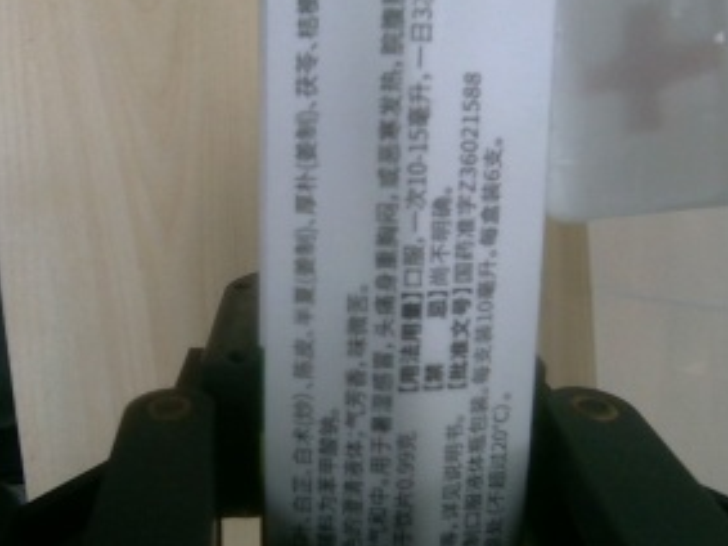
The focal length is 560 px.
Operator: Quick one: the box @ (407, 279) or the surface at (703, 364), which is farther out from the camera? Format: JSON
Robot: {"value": "surface at (703, 364)"}
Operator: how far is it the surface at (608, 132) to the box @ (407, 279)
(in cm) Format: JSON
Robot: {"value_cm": 10.6}
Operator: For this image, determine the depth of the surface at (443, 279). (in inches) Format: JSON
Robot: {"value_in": 2.5}
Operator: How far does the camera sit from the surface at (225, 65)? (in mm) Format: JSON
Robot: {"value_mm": 192}
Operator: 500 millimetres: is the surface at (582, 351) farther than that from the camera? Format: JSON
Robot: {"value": false}
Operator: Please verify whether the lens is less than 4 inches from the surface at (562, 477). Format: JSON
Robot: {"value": true}
